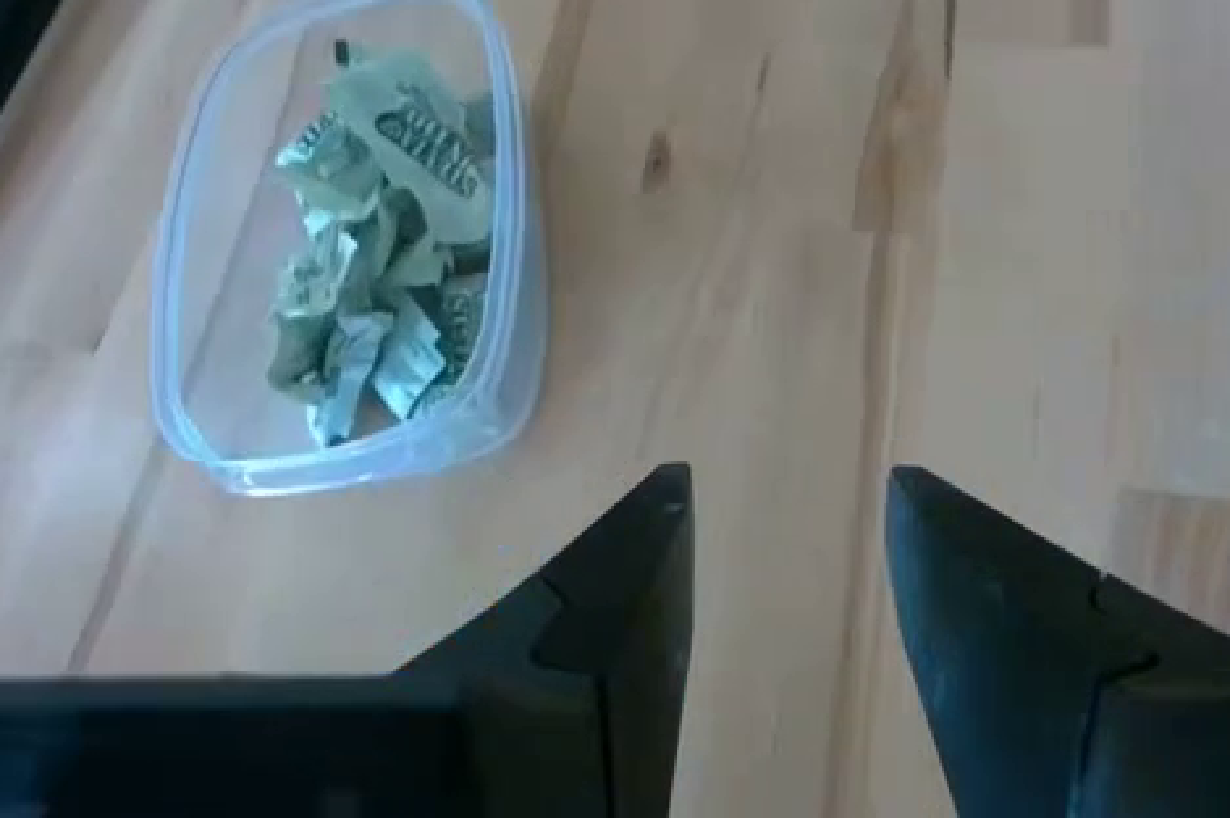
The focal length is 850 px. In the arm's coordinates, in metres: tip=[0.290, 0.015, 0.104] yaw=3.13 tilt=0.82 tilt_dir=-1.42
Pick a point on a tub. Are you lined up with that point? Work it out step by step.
Tub: pixel (357, 229)
Spot straight below the gripper: (836, 625)
Gap right in the image ≈ -0.113 m
Gap up in the image ≈ 0.093 m
Image right, in the arm's axes = (cos(yaw), sin(yaw)) = (cos(3.13), sin(3.13)) = (-1.000, 0.012)
Image up, in the arm's axes = (-sin(yaw), cos(yaw)) = (-0.012, -1.000)
Move = gap right × image right + gap up × image up = -0.113 × (-1.000, 0.012) + 0.093 × (-0.012, -1.000) = (0.112, -0.094) m
Goal = tip + move = (0.290, 0.015) + (0.112, -0.094) = (0.402, -0.079) m
Length of the move = √(0.112² + (-0.094)²) = 0.146 m
Lined up (within 0.02 m)? 0.146 ≥ 0.02, so no
